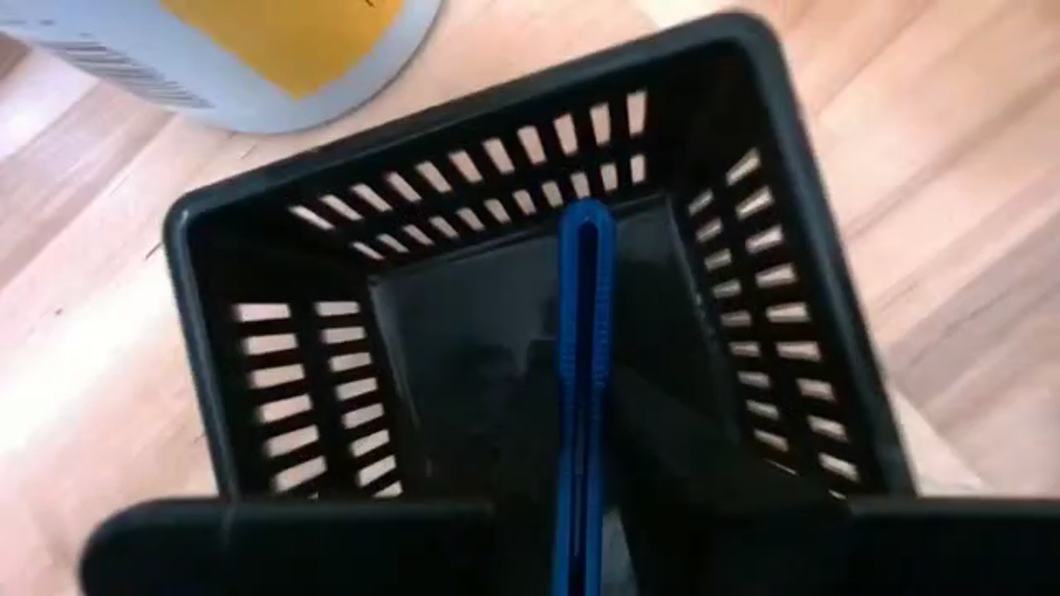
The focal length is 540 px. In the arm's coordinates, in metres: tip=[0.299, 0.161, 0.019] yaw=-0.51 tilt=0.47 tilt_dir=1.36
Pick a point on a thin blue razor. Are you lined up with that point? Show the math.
Thin blue razor: pixel (583, 373)
Where the gripper would land: (584, 396)
Gap right in the image ≈ 0.001 m
Gap up in the image ≈ 0.005 m
Image right, in the arm's axes = (cos(yaw), sin(yaw)) = (cos(-0.51), sin(-0.51)) = (0.873, -0.488)
Image up, in the arm's axes = (-sin(yaw), cos(yaw)) = (0.488, 0.873)
Move = gap right × image right + gap up × image up = 0.001 × (0.873, -0.488) + 0.005 × (0.488, 0.873) = (0.003, 0.004) m
New position = tip + move = (0.299, 0.161) + (0.003, 0.004) = (0.302, 0.165) m
Length of the move = √(0.003² + 0.004²) = 0.005 m
Lined up (within 0.02 m)? 0.005 < 0.02, so yes
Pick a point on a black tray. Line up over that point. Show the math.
Black tray: pixel (515, 315)
Where the gripper would land: (584, 396)
Gap right in the image ≈ -0.019 m
Gap up in the image ≈ 0.019 m
Image right, in the arm's axes = (cos(yaw), sin(yaw)) = (cos(-0.51), sin(-0.51)) = (0.873, -0.488)
Image up, in the arm's axes = (-sin(yaw), cos(yaw)) = (0.488, 0.873)
Move = gap right × image right + gap up × image up = -0.019 × (0.873, -0.488) + 0.019 × (0.488, 0.873) = (-0.007, 0.026) m
New position = tip + move = (0.299, 0.161) + (-0.007, 0.026) = (0.292, 0.187) m
Length of the move = √((-0.007)² + 0.026²) = 0.027 m
Lined up before the move (within 0.02 m)? 0.027 ≥ 0.02, so no
